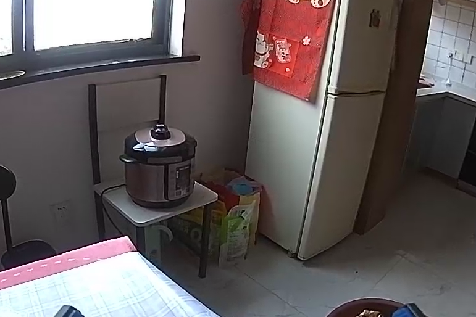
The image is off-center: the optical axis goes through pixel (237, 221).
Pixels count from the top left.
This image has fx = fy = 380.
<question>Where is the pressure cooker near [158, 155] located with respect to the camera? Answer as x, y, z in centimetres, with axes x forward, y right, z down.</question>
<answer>131.0, -28.5, -17.3</answer>
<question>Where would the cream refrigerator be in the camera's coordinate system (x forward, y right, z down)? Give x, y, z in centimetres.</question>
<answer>168.1, 31.1, -23.3</answer>
